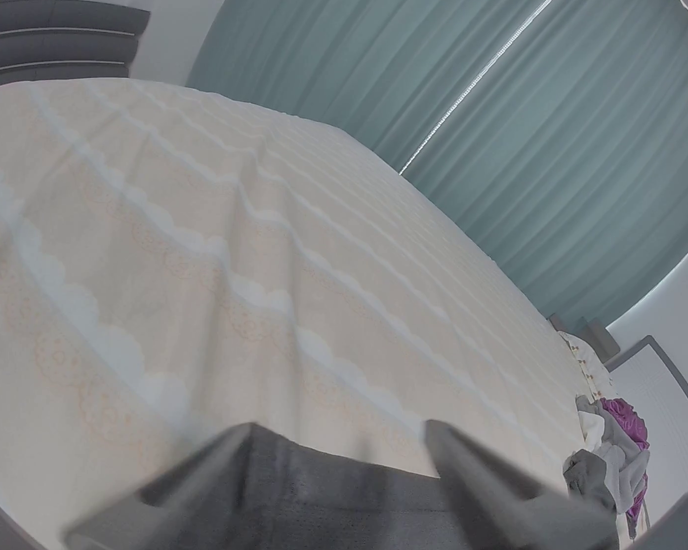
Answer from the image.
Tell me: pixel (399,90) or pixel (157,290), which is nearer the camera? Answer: pixel (157,290)
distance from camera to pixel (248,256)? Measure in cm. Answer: 15.9 centimeters
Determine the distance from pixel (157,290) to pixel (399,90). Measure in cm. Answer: 147.7 centimeters
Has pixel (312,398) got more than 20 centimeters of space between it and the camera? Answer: no
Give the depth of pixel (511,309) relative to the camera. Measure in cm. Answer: 58.7 centimeters
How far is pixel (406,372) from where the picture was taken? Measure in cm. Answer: 17.5 centimeters
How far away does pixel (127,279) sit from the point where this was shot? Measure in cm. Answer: 10.0 centimeters
